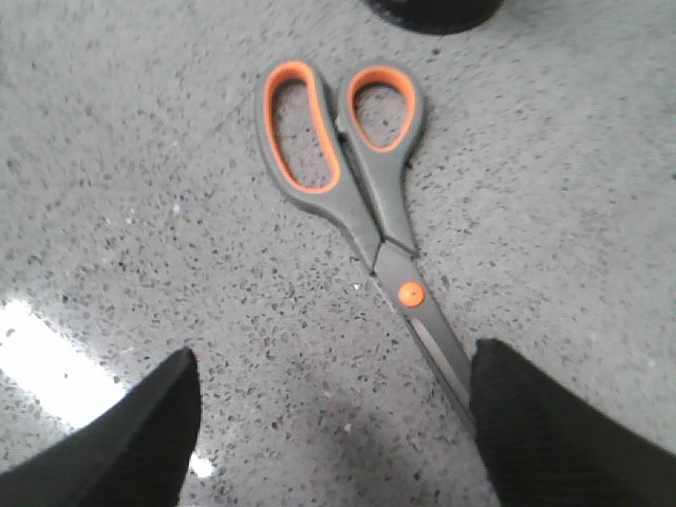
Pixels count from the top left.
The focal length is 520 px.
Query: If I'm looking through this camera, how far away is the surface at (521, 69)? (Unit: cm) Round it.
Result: 26 cm
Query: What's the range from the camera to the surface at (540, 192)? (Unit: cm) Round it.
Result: 24 cm
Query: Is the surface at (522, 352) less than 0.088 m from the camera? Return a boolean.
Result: False
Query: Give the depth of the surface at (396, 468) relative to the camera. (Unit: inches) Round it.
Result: 8 in
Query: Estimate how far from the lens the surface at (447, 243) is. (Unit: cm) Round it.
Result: 23 cm
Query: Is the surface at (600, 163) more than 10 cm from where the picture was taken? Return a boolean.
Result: True
